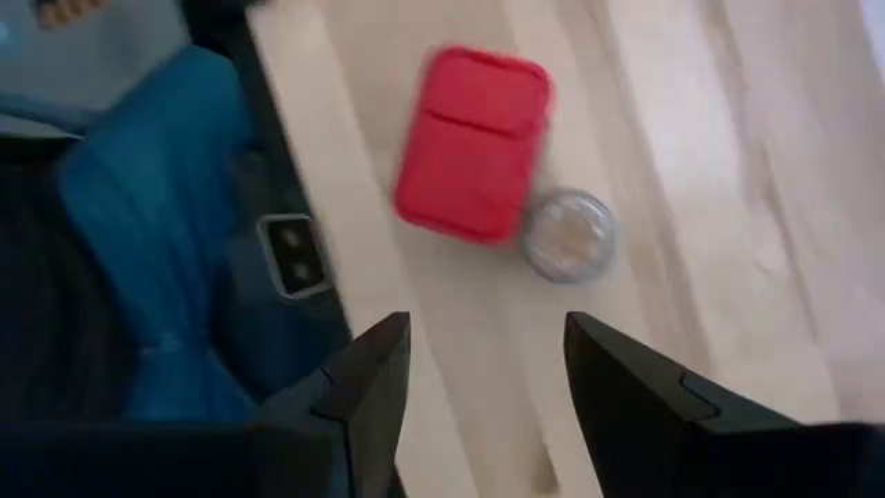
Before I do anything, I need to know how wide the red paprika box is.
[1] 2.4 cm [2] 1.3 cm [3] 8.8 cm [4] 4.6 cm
[4] 4.6 cm
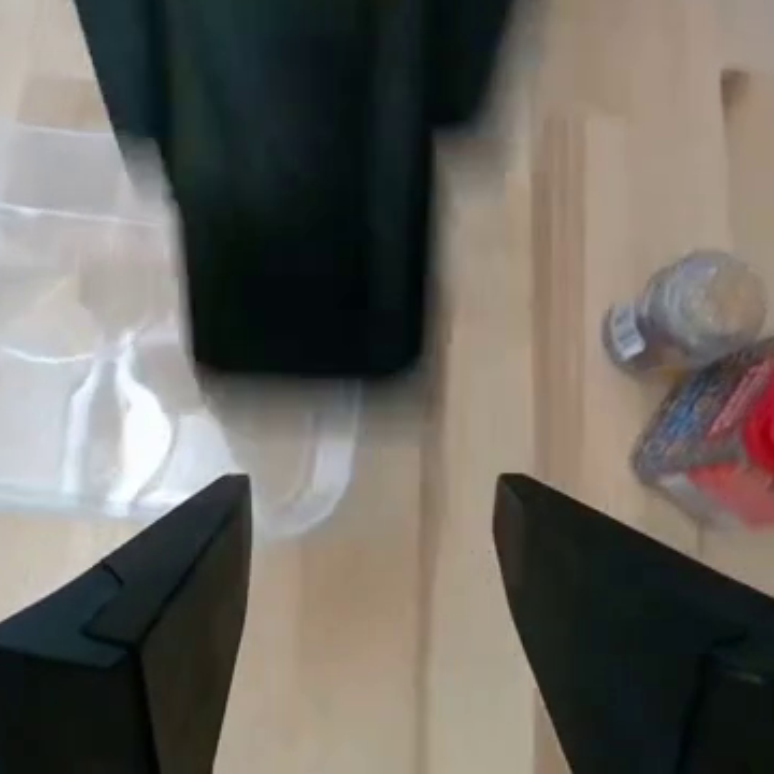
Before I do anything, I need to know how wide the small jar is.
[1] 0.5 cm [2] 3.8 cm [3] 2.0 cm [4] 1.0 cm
[2] 3.8 cm
